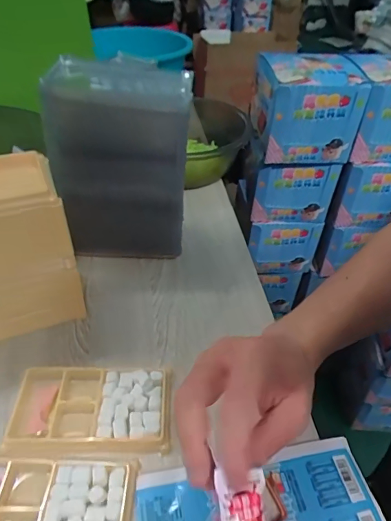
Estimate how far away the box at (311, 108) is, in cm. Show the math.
Endpoints: (251, 106), (365, 106)
Real size: about 19.5 cm
Size in the image = 365 - 251 = 114 px
Focal length: about 400 px
Distance from the camera = focal length * real size / size in the image = 400 * 19.5 / 114 = 68.4 cm
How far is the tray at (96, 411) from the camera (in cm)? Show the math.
Endpoints: (12, 411), (170, 411)
Real size: about 13.5 cm
Size in the image = 170 - 12 = 158 px
Distance from the camera = focal length * real size / size in the image = 400 * 13.5 / 158 = 34.2 cm
